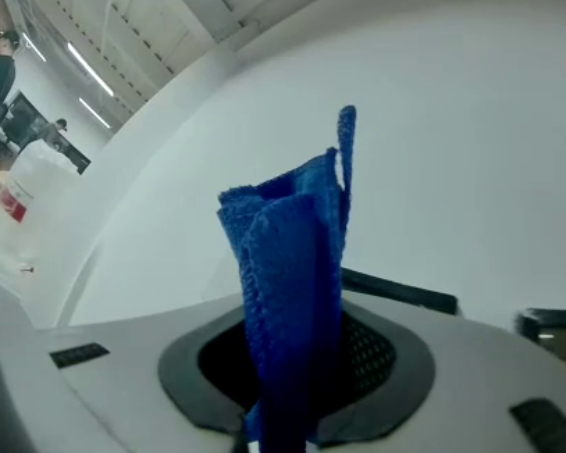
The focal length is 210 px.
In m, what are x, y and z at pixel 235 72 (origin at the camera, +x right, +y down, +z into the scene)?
(-0.379, -1.104, 1.283)

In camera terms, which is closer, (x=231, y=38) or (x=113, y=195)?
(x=113, y=195)

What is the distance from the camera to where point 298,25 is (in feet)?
2.899

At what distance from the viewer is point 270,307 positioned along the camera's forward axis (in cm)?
7.1

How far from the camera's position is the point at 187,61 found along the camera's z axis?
2.186 m

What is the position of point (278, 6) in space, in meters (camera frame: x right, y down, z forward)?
(-0.089, -1.699, 1.108)

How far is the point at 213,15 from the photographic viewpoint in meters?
1.184

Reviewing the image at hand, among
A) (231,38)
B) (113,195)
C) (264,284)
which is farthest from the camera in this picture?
(231,38)

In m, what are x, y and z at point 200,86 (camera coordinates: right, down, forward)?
(-0.600, -0.940, 1.227)

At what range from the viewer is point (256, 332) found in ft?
0.241

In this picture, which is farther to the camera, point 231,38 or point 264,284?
point 231,38

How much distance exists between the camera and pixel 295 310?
7.5 centimetres

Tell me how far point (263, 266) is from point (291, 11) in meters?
1.958

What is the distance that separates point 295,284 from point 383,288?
0.071 m

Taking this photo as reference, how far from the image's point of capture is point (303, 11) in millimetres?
802

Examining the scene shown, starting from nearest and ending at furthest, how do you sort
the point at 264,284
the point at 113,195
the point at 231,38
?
the point at 264,284 → the point at 113,195 → the point at 231,38

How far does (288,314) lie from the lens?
7.4 cm

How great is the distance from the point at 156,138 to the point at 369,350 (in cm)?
144.7

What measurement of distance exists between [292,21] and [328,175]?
1.413 metres

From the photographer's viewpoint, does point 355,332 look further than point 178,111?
No

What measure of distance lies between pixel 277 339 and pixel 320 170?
0.220 ft

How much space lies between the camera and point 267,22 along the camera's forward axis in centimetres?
127.4

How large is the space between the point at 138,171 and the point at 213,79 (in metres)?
0.821
